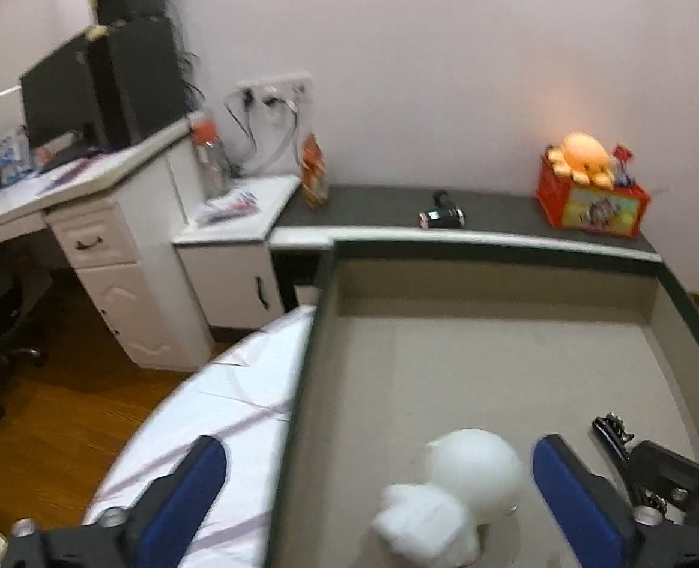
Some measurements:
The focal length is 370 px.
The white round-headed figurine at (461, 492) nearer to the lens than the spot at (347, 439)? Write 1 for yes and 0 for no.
1

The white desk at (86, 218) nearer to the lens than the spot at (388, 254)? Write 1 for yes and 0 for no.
0

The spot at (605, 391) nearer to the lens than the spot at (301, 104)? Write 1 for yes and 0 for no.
1

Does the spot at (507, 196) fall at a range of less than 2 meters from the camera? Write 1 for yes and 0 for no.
1

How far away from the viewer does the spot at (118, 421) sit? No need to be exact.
around 1.03 meters

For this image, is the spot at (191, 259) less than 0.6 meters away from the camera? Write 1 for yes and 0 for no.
0

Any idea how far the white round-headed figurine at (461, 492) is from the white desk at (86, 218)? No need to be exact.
around 1.02 meters

